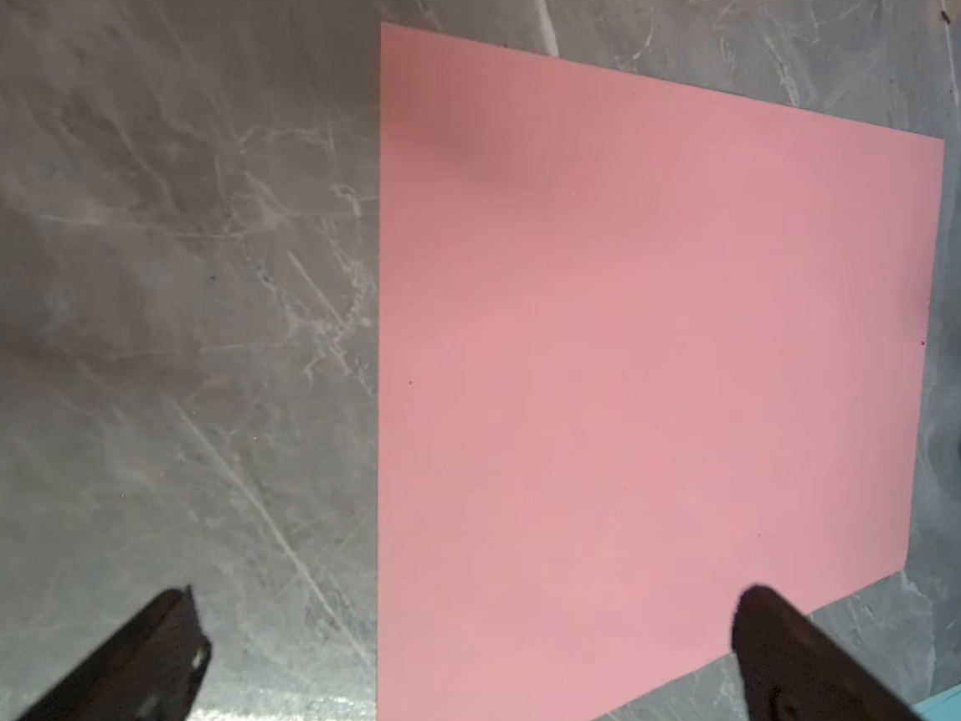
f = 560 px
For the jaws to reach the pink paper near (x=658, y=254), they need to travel 0.066 m right, 0.012 m up and 0.120 m forward.
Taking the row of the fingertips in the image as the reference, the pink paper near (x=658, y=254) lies above it.
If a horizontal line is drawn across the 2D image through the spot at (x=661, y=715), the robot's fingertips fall above it.
